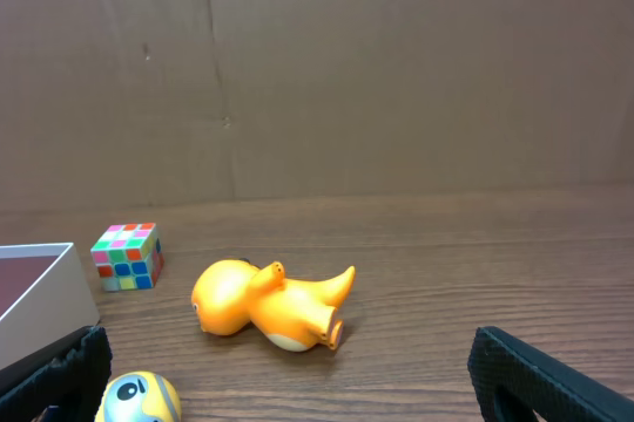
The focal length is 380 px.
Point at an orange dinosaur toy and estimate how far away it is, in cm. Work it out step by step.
Position in the image: (244, 293)
Opposite edges: (270, 339), (274, 263)
Apparent size = sqrt((274 - 270)^2 + (339 - 263)^2) = 76 px
Physical size: about 6.5 cm
Depth = focal length * physical size / apparent size = 380 * 6.5 / 76 = 32.5 cm
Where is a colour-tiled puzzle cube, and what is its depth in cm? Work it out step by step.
Position in the image: (127, 251)
Opposite edges: (93, 258), (161, 255)
Apparent size = sqrt((161 - 93)^2 + (258 - 255)^2) = 68 px
Physical size: about 7.4 cm
Depth = focal length * physical size / apparent size = 380 * 7.4 / 68 = 41.4 cm
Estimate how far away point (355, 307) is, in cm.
38.0
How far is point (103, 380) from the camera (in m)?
0.095
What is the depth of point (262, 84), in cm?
55.7
